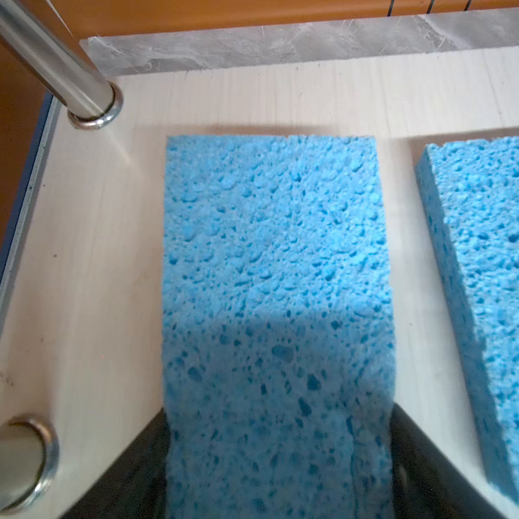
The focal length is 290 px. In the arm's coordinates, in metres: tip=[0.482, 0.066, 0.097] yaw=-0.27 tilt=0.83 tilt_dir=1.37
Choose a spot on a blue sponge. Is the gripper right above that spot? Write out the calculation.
Blue sponge: pixel (246, 219)
Going straight down, the gripper lands at: (278, 422)
Error right in the image ≈ -0.009 m
Error up in the image ≈ 0.058 m
Image right, in the arm's axes = (cos(yaw), sin(yaw)) = (cos(-0.27), sin(-0.27)) = (0.964, -0.267)
Image up, in the arm's axes = (-sin(yaw), cos(yaw)) = (0.267, 0.964)
Move = error right * image right + error up * image up = -0.009 * (0.964, -0.267) + 0.058 * (0.267, 0.964) = (0.007, 0.058) m
Goal = tip + move = (0.482, 0.066) + (0.007, 0.058) = (0.489, 0.124) m
Distance to move = sqrt(0.007^2 + 0.058^2) = 0.058 m
Lined up (within 0.02 m)? 0.058 >= 0.02, so no
